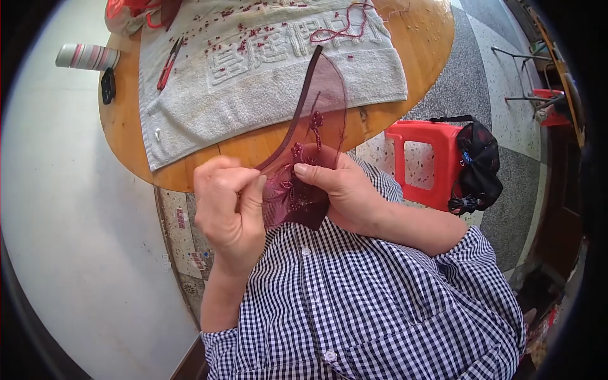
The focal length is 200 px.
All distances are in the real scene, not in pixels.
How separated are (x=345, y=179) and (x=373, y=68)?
0.507 feet

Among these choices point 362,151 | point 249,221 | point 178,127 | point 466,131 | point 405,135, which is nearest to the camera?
point 249,221

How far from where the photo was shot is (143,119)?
0.264 m

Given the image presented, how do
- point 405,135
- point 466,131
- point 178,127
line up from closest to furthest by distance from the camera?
point 178,127, point 466,131, point 405,135

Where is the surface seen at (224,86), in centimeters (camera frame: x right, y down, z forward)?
(-10.0, -14.6, 23.0)

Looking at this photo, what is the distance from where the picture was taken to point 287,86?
0.221 metres

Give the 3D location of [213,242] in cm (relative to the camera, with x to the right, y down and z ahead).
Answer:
(-7.0, 4.3, 15.0)

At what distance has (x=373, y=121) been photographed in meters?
0.225

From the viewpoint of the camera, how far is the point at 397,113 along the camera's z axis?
8.58 inches

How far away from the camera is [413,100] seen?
0.209 m

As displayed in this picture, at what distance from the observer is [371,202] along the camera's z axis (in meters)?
0.184

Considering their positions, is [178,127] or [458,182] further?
[458,182]

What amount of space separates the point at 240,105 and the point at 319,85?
0.104 metres

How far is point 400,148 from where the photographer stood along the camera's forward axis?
0.747 metres

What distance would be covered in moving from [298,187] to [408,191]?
68.3 centimetres

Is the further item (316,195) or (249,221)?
(316,195)

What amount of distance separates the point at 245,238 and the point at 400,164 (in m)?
0.809

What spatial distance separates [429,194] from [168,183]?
0.752 metres

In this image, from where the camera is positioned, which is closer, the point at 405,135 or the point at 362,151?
the point at 405,135

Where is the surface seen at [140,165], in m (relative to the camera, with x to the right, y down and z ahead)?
(-0.303, -0.051, 0.286)

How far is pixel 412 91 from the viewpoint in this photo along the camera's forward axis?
0.678ft

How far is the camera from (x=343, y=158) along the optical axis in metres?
0.207

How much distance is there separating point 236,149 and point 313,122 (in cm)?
11.9
